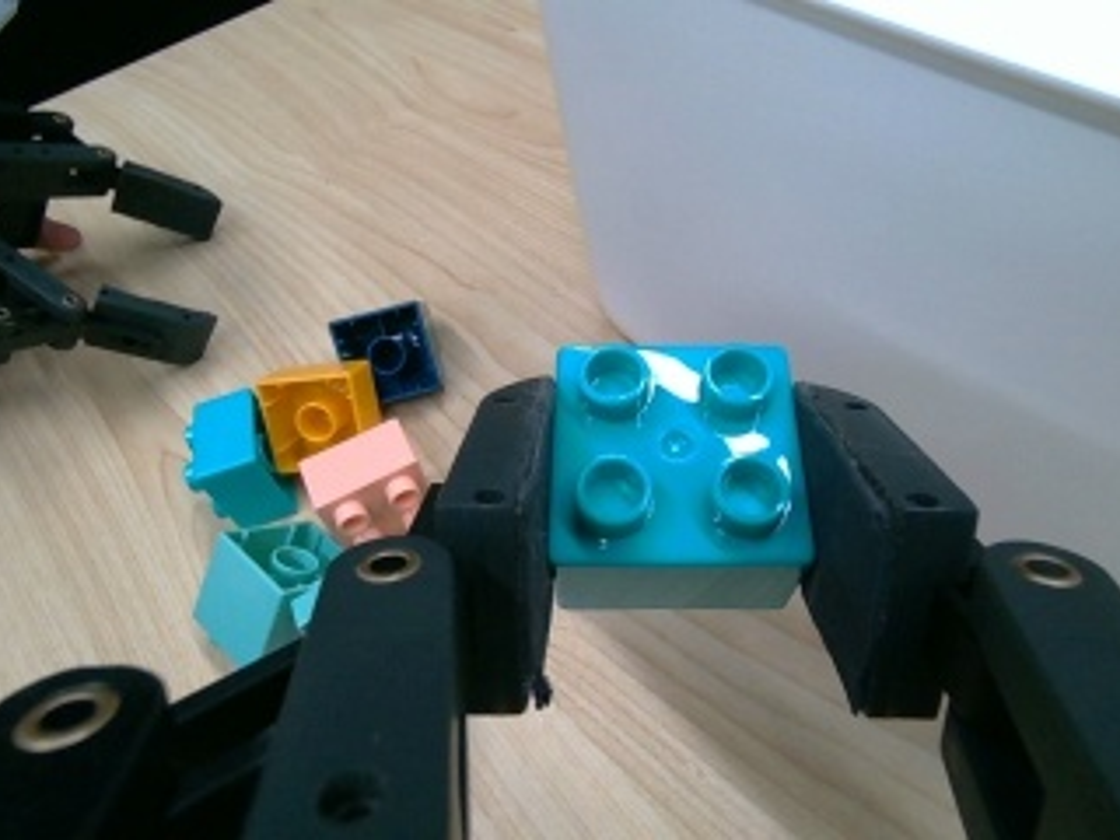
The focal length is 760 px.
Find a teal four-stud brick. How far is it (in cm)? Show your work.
Location: (677, 460)
Endpoints: (682, 344), (682, 607)
Size in pixels = 607 − 344 = 263 px
Physical size ≈ 3.9 cm
Distance from the camera = focal length × physical size / size in pixels = 760 × 3.9 / 263 = 11.3 cm
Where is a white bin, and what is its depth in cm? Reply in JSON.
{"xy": [992, 225], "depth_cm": 12.1}
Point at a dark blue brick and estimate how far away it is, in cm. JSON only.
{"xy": [390, 355], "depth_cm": 27.3}
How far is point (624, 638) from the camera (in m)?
0.21
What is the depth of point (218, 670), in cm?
22.0
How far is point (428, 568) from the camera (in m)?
0.07
